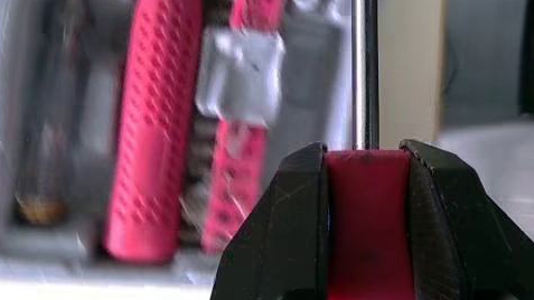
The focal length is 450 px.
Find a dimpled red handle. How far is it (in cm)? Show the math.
Location: (165, 38)
Opposite edges: (122, 104), (190, 112)
Span in the image = √((190 − 122)² + (112 − 104)²) = 68 px
Real span ≈ 2.1 cm
Depth = focal length × real span ÷ span in the image = 450 × 2.1 ÷ 68 = 13.9 cm
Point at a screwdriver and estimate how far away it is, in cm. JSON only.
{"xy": [40, 189], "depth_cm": 13.8}
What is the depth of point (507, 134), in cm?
31.3
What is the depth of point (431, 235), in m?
0.07
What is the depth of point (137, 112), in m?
0.14
